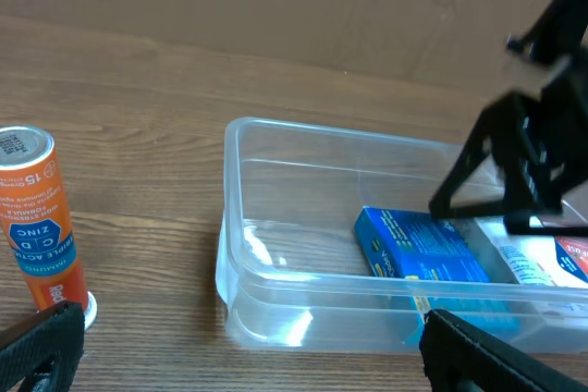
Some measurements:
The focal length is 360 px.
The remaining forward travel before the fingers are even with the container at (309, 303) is 6.1 centimeters.
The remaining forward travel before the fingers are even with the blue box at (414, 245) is 15.8 centimeters.
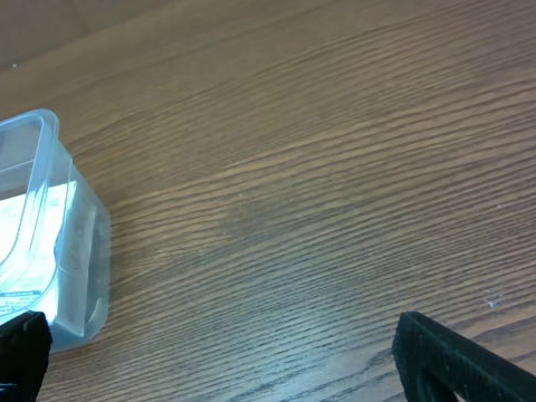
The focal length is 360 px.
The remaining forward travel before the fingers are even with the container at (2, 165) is 17.7 centimeters.
